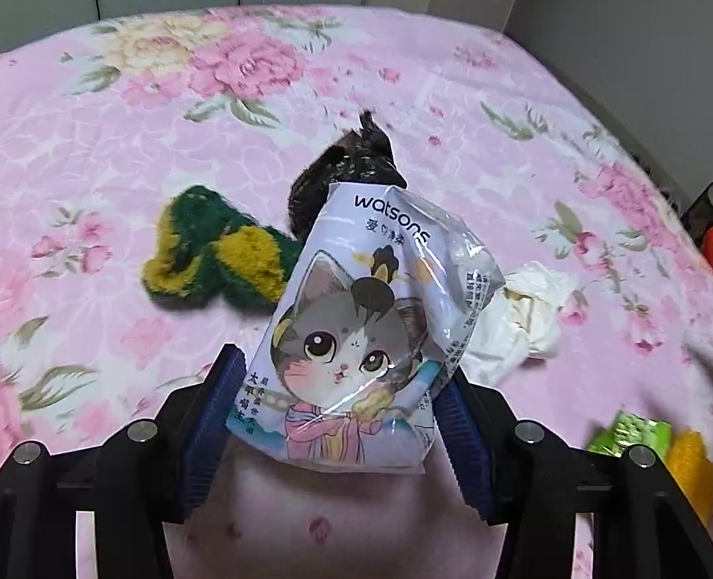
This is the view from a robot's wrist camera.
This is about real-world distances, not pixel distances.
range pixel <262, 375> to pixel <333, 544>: 7.2 cm
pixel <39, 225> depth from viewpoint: 15.1 cm
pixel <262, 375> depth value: 9.5 cm
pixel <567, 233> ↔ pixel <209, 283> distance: 19.4 cm
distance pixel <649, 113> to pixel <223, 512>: 224.6 cm
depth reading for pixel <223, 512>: 11.6 cm
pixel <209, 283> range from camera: 13.9 cm
